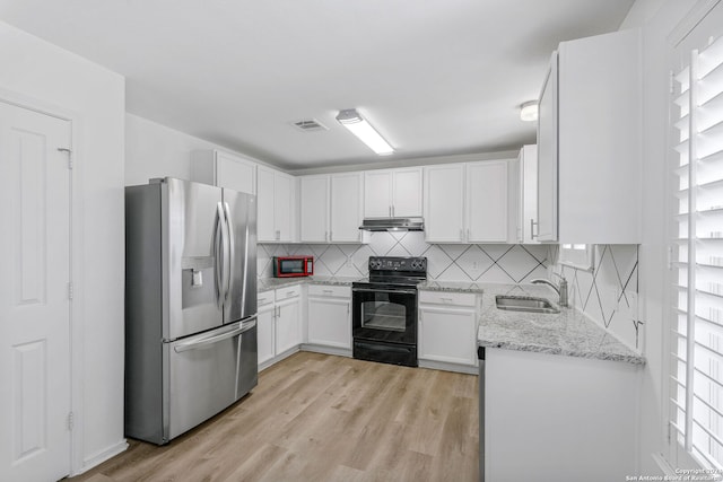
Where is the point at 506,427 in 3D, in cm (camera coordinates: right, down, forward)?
(66, 85, 147)

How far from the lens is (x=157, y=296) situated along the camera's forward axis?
6.84ft

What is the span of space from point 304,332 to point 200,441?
179cm

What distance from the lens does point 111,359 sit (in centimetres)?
200

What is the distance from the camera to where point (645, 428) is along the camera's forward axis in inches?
49.0

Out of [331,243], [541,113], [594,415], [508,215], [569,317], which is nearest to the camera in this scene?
[594,415]

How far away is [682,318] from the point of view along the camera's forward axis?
3.29 ft

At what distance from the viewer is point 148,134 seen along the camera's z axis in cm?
275

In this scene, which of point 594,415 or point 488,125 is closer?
point 594,415

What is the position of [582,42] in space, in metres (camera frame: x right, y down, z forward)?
(0.91, -0.82, 1.33)

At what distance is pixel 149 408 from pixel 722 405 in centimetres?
271

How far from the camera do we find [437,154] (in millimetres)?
3824

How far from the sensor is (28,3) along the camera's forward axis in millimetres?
1418

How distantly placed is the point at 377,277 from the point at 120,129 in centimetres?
286

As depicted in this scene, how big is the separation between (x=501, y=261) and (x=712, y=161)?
291 centimetres

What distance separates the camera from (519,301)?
9.14ft

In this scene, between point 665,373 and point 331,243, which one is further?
point 331,243

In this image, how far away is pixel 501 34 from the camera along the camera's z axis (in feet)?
5.23

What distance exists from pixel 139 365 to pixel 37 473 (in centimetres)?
63

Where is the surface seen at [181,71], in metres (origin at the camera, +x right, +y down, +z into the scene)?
(-1.09, -1.02, 1.96)

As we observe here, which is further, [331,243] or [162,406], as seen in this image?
[331,243]

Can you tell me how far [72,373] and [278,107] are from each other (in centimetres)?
211

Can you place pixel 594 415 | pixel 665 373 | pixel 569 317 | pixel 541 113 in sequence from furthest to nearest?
pixel 569 317 → pixel 541 113 → pixel 594 415 → pixel 665 373
